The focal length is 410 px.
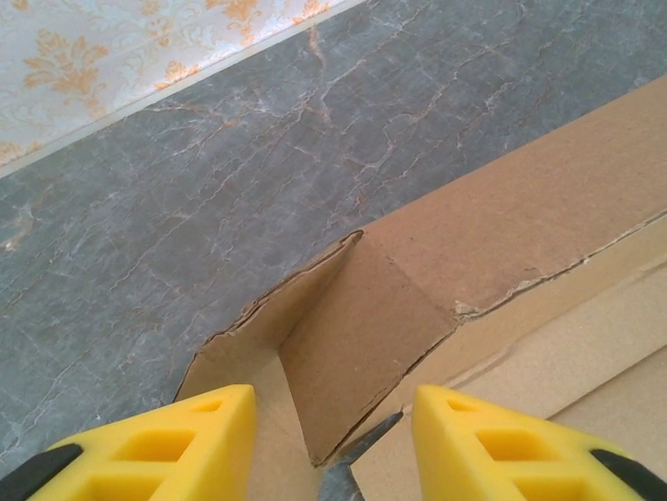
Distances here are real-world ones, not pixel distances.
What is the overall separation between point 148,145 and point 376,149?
6.91 inches

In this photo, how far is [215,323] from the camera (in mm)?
266

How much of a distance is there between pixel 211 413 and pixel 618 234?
0.353 ft

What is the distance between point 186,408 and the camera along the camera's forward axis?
7.7 centimetres

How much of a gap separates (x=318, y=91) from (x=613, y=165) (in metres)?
0.258

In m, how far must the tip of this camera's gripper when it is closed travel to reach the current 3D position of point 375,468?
0.171

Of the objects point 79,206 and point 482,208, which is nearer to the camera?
point 482,208

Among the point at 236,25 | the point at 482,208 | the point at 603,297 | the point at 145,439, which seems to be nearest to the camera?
the point at 145,439

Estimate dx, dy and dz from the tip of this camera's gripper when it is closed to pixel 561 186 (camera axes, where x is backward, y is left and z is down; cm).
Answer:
(-2.6, -6.7, -5.4)

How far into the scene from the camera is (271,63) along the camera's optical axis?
1.137ft

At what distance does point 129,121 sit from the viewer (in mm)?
320

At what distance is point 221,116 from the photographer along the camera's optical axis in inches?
12.77

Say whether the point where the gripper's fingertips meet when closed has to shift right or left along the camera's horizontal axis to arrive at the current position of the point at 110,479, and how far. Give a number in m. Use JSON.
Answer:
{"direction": "left", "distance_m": 0.032}

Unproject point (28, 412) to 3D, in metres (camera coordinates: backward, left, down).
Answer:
(-0.242, 0.178, 0.096)

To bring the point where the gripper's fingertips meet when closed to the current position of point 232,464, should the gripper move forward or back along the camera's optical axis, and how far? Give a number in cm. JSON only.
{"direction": "back", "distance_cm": 1.8}

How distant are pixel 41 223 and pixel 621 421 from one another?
1.326 feet

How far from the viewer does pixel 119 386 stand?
249mm

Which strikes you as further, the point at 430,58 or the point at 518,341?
the point at 430,58

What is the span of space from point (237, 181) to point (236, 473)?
0.250m

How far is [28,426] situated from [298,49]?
0.336 metres

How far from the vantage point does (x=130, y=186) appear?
298 millimetres

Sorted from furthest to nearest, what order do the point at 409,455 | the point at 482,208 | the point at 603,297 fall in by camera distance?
the point at 603,297 > the point at 409,455 > the point at 482,208

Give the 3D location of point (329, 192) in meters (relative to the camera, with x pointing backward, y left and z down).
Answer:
(-0.304, -0.001, -0.044)

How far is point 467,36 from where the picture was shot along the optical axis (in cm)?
36.8

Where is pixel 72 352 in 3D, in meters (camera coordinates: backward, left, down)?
(-0.255, 0.161, 0.063)

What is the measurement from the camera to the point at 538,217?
11.3cm

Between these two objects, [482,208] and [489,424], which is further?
[482,208]
